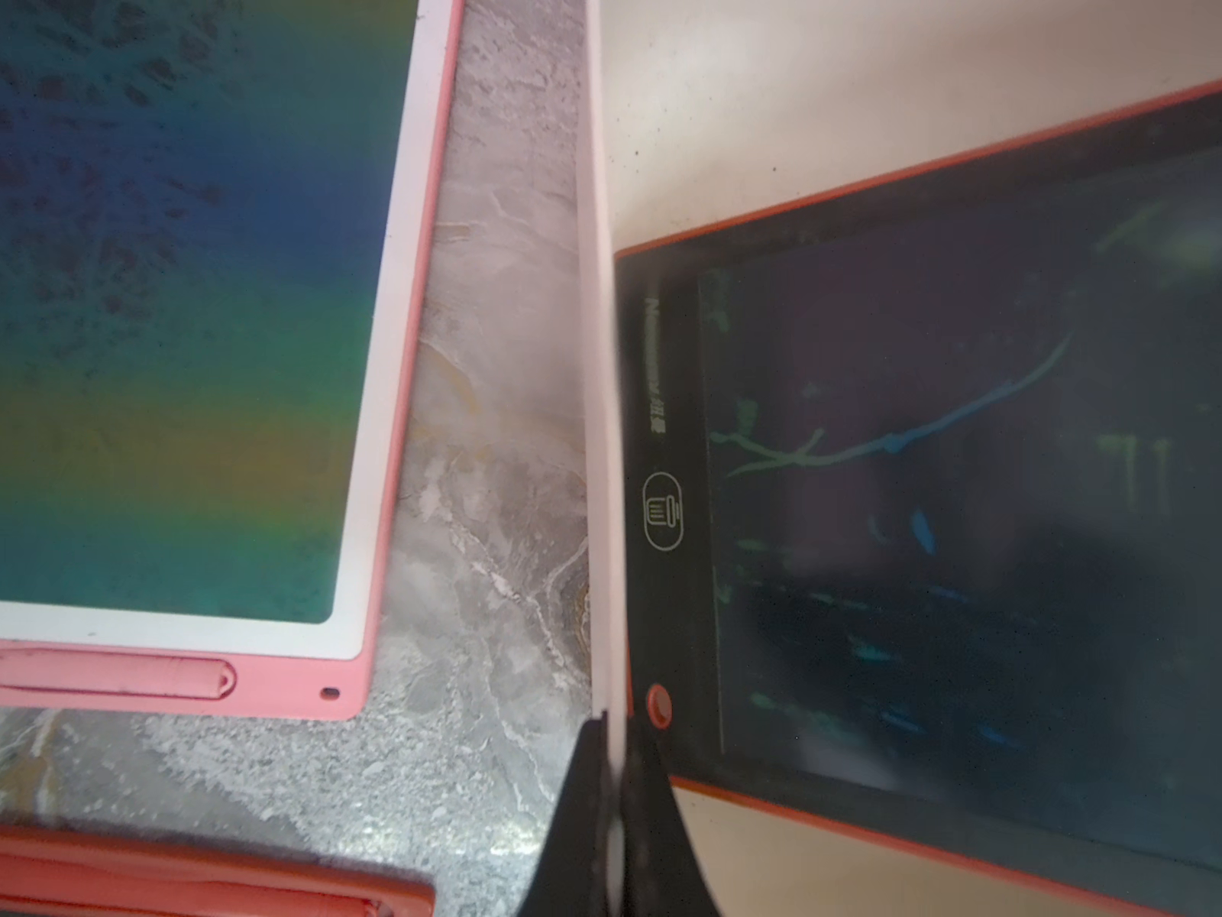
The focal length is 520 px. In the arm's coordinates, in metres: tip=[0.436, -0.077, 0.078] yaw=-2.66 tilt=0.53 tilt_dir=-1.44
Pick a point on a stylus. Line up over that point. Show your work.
Stylus: at (35, 670)
Going straight down, the gripper lands at: (577, 634)
Gap right in the picture ≈ -0.137 m
Gap up in the picture ≈ 0.002 m
Picture right, in the arm's axes = (cos(yaw), sin(yaw)) = (cos(-2.66), sin(-2.66)) = (-0.886, -0.463)
Picture up, in the arm's axes = (-sin(yaw), cos(yaw)) = (0.463, -0.886)
Move = gap right × picture right + gap up × picture up = -0.137 × (-0.886, -0.463) + 0.002 × (0.463, -0.886) = (0.122, 0.062) m
Goal = tip + move = (0.436, -0.077) + (0.122, 0.062) = (0.558, -0.015) m
Length of the move = √(0.122² + 0.062²) = 0.137 m
Lined up to begin with (within 0.02 m)? 0.137 ≥ 0.02, so no
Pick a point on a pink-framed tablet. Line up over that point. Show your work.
Pink-framed tablet: at (167, 179)
Going straight down, the gripper lands at: (577, 634)
Gap right in the picture ≈ -0.109 m
Gap up in the picture ≈ 0.120 m
Picture right, in the arm's axes = (cos(yaw), sin(yaw)) = (cos(-2.66), sin(-2.66)) = (-0.886, -0.463)
Picture up, in the arm's axes = (-sin(yaw), cos(yaw)) = (0.463, -0.886)
Move = gap right × picture right + gap up × picture up = -0.109 × (-0.886, -0.463) + 0.120 × (0.463, -0.886) = (0.152, -0.056) m
Goal = tip + move = (0.436, -0.077) + (0.152, -0.056) = (0.588, -0.133) m
Length of the move = √(0.152² + (-0.056)²) = 0.162 m
Lined up to begin with (within 0.02 m)? 0.162 ≥ 0.02, so no
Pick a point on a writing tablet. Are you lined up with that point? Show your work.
Writing tablet: at (987, 383)
Going straight down, the gripper lands at: (577, 634)
Gap right in the picture ≈ 0.080 m
Gap up in the picture ≈ 0.064 m
Picture right, in the arm's axes = (cos(yaw), sin(yaw)) = (cos(-2.66), sin(-2.66)) = (-0.886, -0.463)
Picture up, in the arm's axes = (-sin(yaw), cos(yaw)) = (0.463, -0.886)
Move = gap right × picture right + gap up × picture up = 0.080 × (-0.886, -0.463) + 0.064 × (0.463, -0.886) = (-0.041, -0.094) m
Goal = tip + move = (0.436, -0.077) + (-0.041, -0.094) = (0.395, -0.171) m
Length of the move = √((-0.041)² + (-0.094)²) = 0.103 m
Lined up (within 0.02 m)? 0.103 ≥ 0.02, so no
